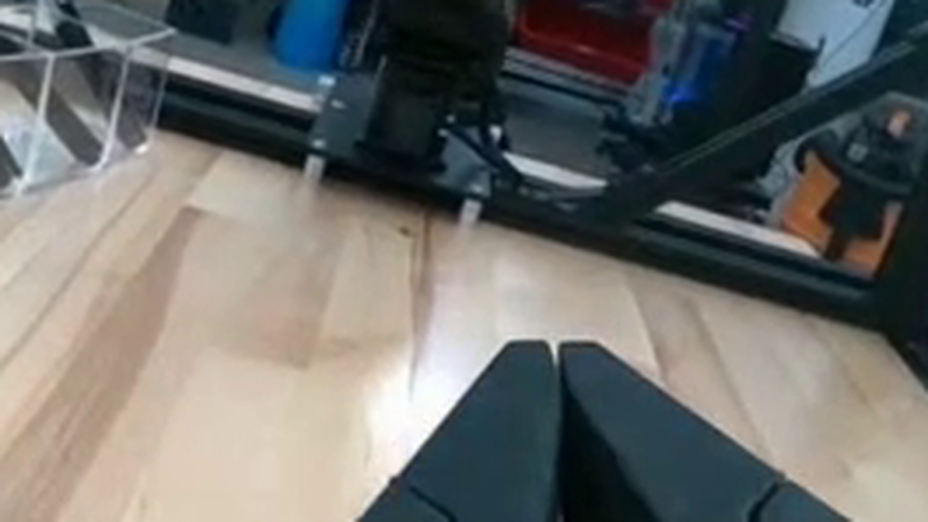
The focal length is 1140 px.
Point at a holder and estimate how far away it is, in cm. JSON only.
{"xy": [64, 99], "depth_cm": 61.8}
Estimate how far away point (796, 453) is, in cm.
58.3
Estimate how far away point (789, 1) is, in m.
3.80
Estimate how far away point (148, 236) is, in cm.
59.3
